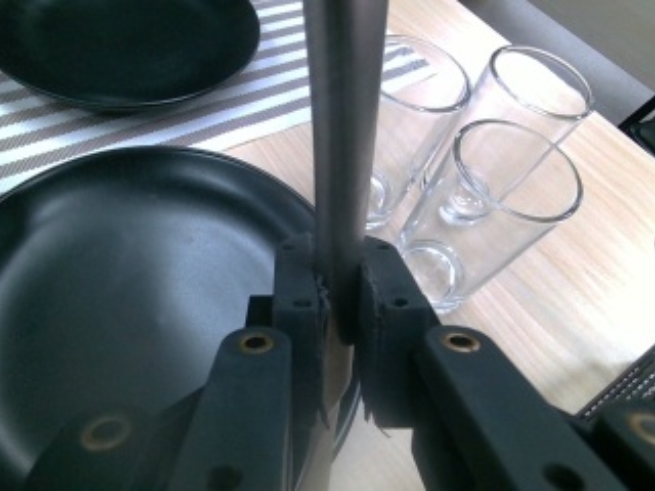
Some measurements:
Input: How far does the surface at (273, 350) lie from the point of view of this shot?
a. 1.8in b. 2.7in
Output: b
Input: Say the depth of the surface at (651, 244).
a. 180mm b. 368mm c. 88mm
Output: b
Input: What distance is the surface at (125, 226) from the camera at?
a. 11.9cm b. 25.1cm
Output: b
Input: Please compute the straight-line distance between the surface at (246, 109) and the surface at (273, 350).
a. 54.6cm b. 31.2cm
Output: b
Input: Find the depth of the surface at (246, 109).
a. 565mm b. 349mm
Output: b
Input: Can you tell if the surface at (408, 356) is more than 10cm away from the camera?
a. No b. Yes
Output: a
